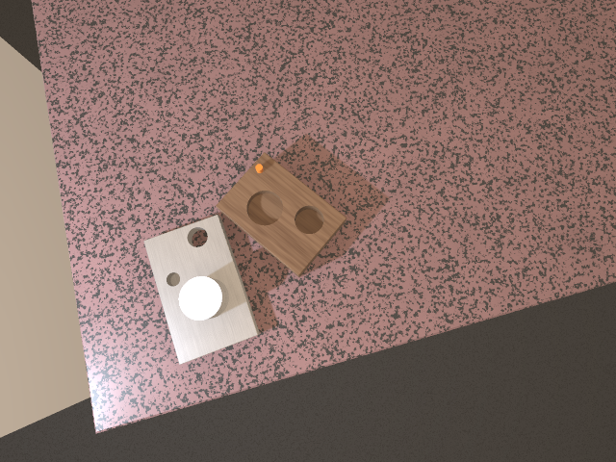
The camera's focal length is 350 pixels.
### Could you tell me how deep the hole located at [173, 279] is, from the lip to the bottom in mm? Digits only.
11

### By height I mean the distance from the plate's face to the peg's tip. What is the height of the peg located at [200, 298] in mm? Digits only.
27

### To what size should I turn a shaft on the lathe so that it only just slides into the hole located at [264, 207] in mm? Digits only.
35

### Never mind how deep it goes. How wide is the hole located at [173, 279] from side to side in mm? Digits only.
13

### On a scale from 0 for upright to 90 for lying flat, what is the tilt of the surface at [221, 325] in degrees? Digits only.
90

